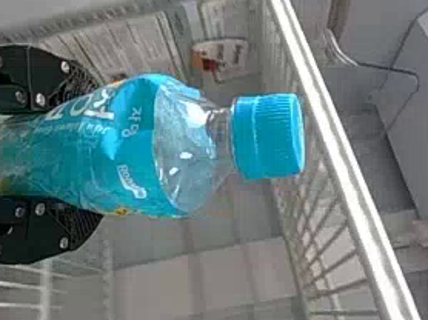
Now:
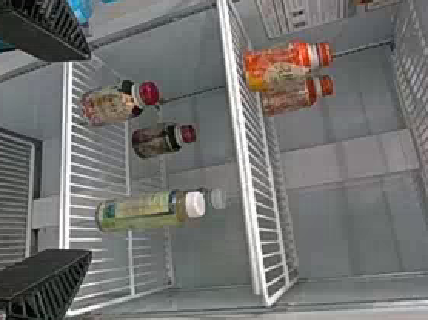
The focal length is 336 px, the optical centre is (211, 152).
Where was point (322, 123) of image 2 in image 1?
[177, 226]
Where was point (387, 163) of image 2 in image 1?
[257, 287]
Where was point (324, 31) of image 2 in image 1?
hidden
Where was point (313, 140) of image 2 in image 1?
[164, 250]
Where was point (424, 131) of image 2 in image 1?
[297, 245]
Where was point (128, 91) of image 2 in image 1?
out of view
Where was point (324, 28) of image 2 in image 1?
hidden
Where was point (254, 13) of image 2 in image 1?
hidden
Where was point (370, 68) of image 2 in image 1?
hidden
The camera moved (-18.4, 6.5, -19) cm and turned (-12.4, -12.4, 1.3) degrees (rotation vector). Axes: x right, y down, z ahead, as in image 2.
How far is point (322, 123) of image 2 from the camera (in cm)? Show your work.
Match in image 1: (177, 226)
Lens distortion: small
With the camera's turn undone = (177, 226) rotated by (12.4, 12.4, -1.3) degrees = (251, 152)
Parallax in x = 251 − 322 = -71 px
Pixels from centre = 251 − 211 = 40 px
Depth = (focal length × move right − pixels from centre × move ahead) / parallax = (336 × (-18.4) − 40 × (-19)) / (-71) = (-6182.4 − (-760)) / (-71) = -5422.4 / (-71) = 76.4 cm
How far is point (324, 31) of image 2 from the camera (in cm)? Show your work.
Match in image 1: hidden, so can't triangulate
Depth by eye ≈ 65.7 cm
